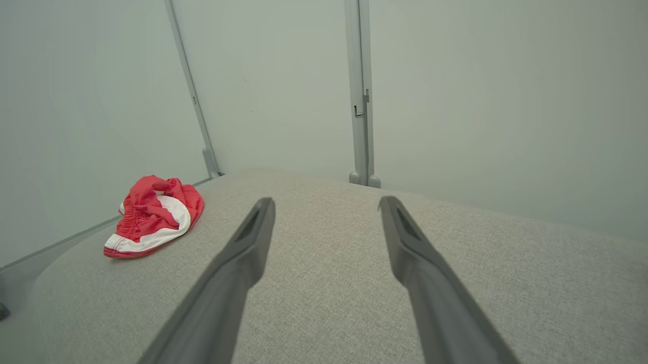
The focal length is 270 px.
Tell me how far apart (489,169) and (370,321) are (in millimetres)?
506

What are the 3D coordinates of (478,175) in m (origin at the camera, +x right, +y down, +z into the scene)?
(0.345, -0.014, 0.606)

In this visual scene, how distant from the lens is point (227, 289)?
67 millimetres

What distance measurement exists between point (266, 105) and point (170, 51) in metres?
0.556

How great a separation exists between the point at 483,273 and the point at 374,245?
0.357 feet

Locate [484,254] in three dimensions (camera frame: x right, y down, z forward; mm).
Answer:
(167, 75, 279)

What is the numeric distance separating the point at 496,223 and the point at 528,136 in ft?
0.944

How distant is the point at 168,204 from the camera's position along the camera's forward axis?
0.430 m

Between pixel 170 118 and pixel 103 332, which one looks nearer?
pixel 103 332

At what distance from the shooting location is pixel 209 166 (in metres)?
1.367

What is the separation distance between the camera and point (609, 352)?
0.176 m

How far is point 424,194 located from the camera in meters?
0.710

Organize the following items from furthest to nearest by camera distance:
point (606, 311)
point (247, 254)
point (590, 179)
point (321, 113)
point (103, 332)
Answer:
point (321, 113) → point (590, 179) → point (103, 332) → point (606, 311) → point (247, 254)

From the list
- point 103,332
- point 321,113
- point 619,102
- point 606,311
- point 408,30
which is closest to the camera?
point 606,311

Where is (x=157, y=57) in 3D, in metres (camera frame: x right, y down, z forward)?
(-0.690, -0.519, 1.092)

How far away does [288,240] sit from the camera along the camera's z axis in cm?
33.6

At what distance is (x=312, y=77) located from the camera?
78.9 centimetres

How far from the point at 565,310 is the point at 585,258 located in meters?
0.088

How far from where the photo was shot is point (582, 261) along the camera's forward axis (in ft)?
0.851

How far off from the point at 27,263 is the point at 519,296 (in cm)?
141.1

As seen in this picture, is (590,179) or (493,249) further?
(590,179)

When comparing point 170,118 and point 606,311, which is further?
point 170,118

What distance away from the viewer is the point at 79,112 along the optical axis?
93.6 centimetres
